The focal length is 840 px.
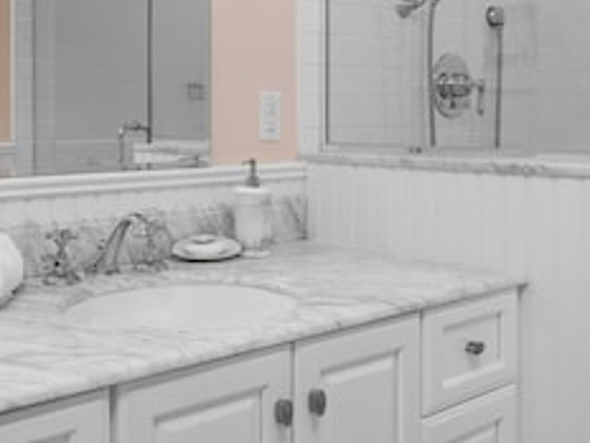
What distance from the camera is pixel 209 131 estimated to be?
2026mm

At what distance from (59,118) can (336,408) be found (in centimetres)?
78

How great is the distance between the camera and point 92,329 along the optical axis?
129 centimetres

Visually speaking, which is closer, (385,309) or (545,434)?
(385,309)

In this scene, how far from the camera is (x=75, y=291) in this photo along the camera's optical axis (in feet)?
5.15

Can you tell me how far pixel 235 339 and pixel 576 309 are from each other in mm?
814

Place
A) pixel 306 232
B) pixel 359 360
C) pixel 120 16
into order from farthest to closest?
pixel 306 232, pixel 120 16, pixel 359 360

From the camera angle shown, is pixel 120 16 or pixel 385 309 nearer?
pixel 385 309

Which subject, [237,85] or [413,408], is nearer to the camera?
[413,408]

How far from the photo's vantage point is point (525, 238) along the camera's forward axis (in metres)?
1.83

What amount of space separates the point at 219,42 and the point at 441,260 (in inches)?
28.5

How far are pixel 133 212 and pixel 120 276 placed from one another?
0.18 meters

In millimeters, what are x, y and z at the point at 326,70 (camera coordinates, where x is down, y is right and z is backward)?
(-413, 80, -2300)

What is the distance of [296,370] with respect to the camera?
137 centimetres

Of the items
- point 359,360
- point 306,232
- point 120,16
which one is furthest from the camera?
point 306,232

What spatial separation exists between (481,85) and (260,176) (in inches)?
25.2

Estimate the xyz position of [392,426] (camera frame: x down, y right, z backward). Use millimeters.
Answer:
(348, 158, -1554)

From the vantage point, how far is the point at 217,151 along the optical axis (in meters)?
2.05

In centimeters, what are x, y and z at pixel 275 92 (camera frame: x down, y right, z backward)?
(-33, -5, -218)

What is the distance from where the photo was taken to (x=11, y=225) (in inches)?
64.0

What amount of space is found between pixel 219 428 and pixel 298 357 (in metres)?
0.18

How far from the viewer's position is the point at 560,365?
182 centimetres

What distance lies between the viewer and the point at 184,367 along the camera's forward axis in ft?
3.96
